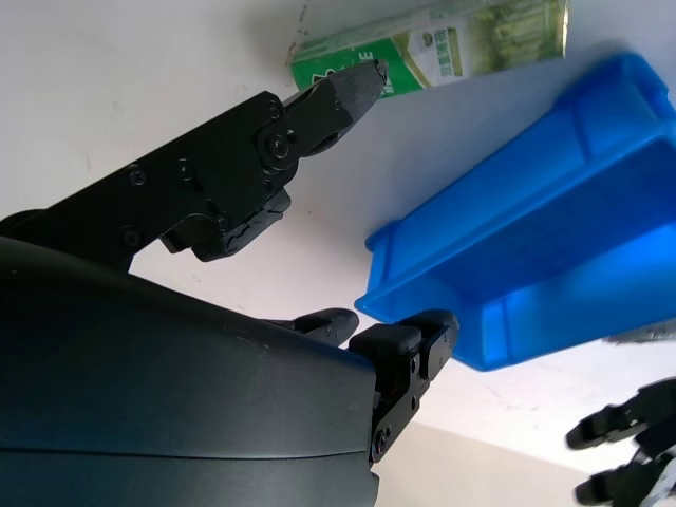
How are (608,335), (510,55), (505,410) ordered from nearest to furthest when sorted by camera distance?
(510,55), (608,335), (505,410)

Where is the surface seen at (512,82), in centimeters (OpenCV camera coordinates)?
(10.3, -10.7, 25.7)

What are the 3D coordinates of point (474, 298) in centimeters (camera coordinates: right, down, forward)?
(13.0, 4.4, 42.1)

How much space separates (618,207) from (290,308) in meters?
0.352

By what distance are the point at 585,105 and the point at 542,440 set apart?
611mm

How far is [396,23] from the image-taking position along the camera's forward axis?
0.742ft

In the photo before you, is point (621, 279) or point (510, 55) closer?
point (510, 55)

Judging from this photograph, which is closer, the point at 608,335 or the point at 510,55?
the point at 510,55

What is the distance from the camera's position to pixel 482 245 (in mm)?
362

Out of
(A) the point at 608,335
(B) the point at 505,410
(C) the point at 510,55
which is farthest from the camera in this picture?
(B) the point at 505,410

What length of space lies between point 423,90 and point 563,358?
1.197 ft

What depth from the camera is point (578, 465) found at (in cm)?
72.2

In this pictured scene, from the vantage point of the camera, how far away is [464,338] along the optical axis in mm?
396

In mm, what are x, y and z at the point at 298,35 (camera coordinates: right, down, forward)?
(-30, -138, 260)

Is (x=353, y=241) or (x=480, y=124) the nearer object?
(x=480, y=124)

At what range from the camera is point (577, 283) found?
0.352m

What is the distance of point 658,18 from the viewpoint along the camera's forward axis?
21.7 centimetres

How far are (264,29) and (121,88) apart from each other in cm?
13.1

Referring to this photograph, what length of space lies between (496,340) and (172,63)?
1.168 feet

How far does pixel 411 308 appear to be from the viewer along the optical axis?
37.4cm

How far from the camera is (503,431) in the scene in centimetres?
67.0

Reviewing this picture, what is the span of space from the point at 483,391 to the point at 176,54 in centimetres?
53.4

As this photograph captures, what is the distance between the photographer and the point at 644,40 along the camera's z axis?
226 mm
